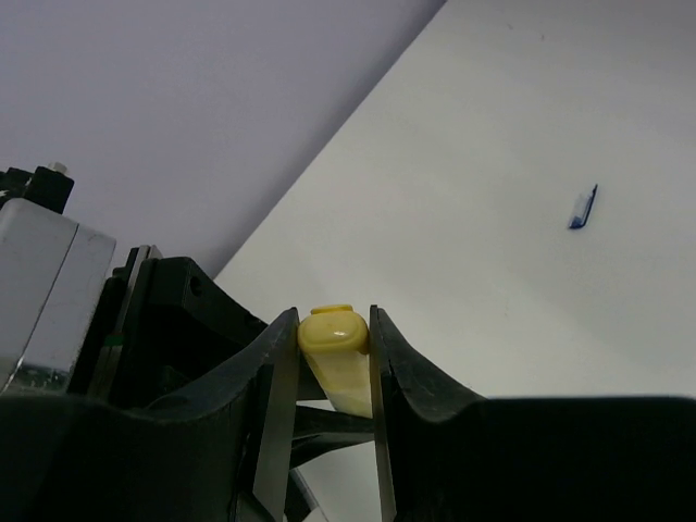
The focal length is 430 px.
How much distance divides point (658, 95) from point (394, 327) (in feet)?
1.46

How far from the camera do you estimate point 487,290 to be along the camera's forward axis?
428mm

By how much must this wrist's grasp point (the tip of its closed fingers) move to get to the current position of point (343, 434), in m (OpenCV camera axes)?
(0.002, 0.058, 0.045)

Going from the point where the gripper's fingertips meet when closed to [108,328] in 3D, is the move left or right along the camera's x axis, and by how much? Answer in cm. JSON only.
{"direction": "left", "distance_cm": 7.6}

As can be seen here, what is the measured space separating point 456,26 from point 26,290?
639 millimetres

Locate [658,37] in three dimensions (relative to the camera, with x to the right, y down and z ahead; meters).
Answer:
(0.315, -0.232, 0.435)

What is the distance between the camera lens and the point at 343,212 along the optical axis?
0.57 metres

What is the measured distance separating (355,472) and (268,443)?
0.39m

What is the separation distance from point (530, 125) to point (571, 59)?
0.297 feet

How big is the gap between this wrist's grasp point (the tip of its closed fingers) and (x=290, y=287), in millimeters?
423

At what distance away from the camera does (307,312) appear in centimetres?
53.6

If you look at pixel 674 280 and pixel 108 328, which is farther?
pixel 674 280

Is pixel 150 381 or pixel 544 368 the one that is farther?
pixel 544 368

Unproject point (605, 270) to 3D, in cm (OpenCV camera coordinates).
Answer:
(22.7, 0.5, 37.9)

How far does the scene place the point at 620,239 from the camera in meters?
0.38

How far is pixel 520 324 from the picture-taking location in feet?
1.31

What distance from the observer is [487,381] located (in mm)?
396

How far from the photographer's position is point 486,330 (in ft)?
1.36

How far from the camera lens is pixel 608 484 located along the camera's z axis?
30 millimetres

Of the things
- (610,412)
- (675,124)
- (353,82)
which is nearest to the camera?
(610,412)

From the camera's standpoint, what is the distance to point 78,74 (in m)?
0.45

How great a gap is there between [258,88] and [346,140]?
138 millimetres

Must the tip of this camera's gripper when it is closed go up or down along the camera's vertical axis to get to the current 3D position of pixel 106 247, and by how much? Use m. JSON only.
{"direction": "up", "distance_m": 0.023}

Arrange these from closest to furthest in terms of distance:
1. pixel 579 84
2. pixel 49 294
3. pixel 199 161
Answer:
pixel 49 294 → pixel 579 84 → pixel 199 161

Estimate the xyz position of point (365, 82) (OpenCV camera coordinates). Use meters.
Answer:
(0.024, -0.275, 0.647)

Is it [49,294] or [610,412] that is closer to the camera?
[610,412]

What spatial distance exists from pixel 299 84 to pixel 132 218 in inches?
11.44
